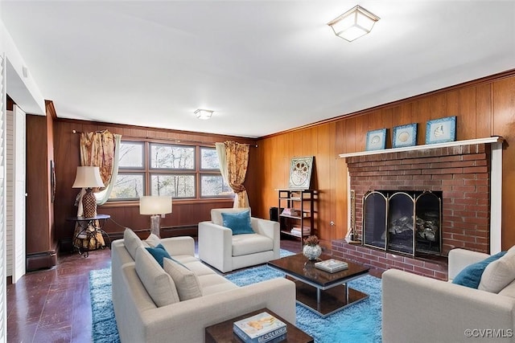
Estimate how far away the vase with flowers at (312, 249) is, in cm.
300.6
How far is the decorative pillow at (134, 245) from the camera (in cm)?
224.2
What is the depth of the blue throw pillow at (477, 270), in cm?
178.1
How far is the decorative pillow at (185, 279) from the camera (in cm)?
156.6
